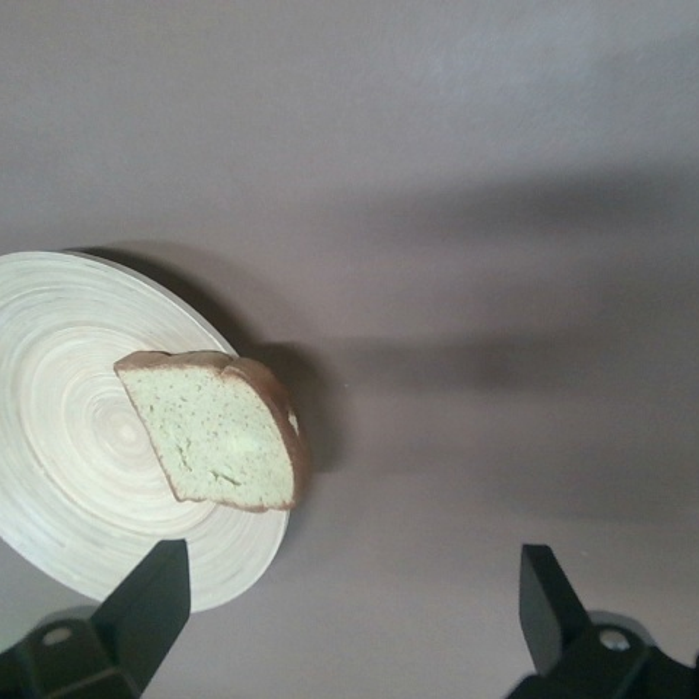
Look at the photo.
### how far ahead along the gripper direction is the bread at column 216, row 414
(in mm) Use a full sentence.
Along the tool axis, the bread at column 216, row 414 sits beyond the tool tip by 189 millimetres.

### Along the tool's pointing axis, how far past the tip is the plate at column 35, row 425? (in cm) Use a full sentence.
The remaining forward travel before the fingers are even with the plate at column 35, row 425 is 29.1 centimetres.

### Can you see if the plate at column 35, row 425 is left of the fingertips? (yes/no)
yes

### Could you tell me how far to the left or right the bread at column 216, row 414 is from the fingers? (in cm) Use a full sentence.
I need to move sideways to line up with the bread at column 216, row 414, and the move is 10.0 centimetres left.

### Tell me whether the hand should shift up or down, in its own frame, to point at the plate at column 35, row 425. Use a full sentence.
To aim directly at the plate at column 35, row 425, the end effector must shift, in its own frame, down.

